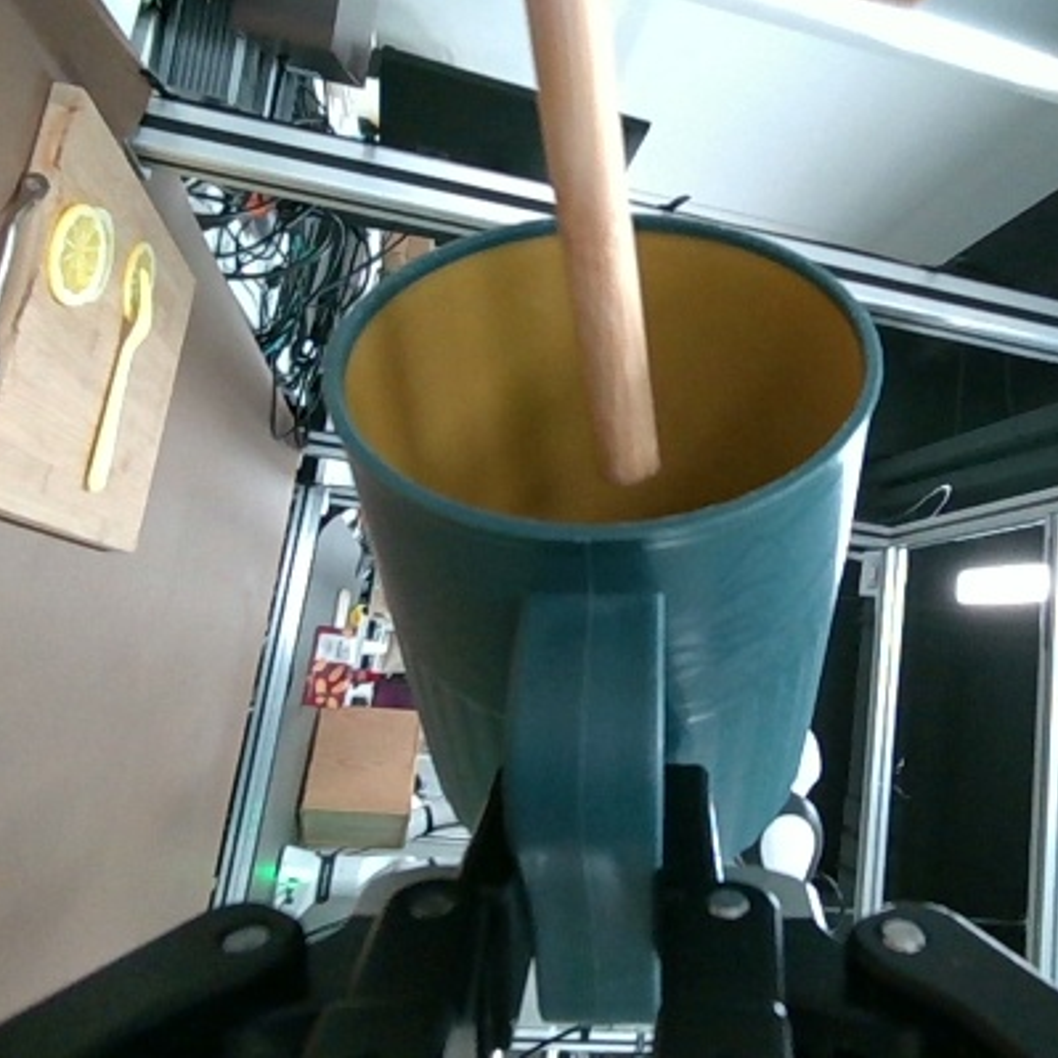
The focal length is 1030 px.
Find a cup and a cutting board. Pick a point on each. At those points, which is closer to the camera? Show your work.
Cup: at (600, 632), depth: about 12.5 cm
Cutting board: at (25, 433), depth: about 57.8 cm
Comparison: 12.5 < 57.8
Closer to the camera: cup
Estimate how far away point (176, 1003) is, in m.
0.098
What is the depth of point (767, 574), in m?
0.137
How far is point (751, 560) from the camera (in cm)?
13.4
